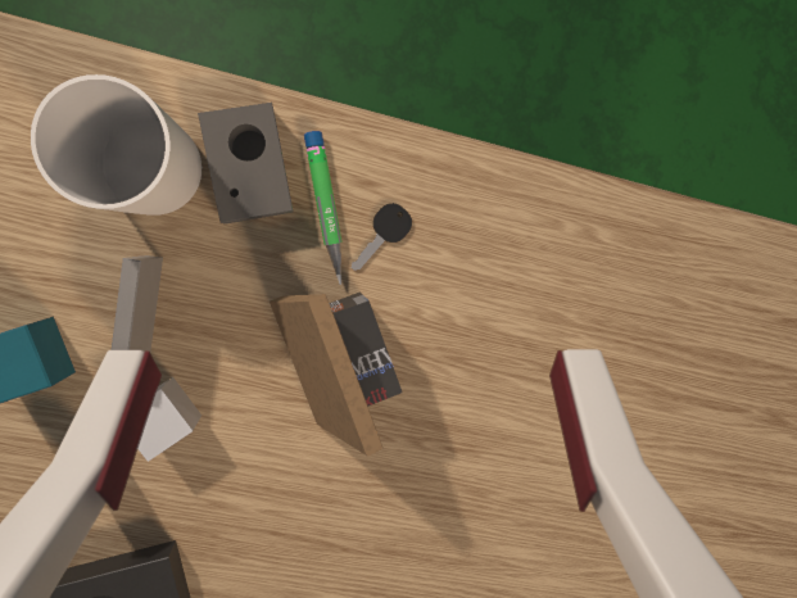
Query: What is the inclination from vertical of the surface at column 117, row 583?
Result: Approximately 90°
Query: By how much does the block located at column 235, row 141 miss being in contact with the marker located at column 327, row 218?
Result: Approximately 1.6 cm
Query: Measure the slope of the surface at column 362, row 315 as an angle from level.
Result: Approximately 0°
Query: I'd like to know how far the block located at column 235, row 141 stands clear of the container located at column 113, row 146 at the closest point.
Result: Approximately 0.6 cm
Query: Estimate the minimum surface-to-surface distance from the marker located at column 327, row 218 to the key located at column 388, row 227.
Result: Approximately 0.7 cm
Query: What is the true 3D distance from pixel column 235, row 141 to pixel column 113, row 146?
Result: Approximately 7.3 cm
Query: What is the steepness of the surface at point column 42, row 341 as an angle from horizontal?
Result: Approximately 90°
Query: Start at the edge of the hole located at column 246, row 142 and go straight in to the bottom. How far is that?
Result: Approximately 2.2 cm
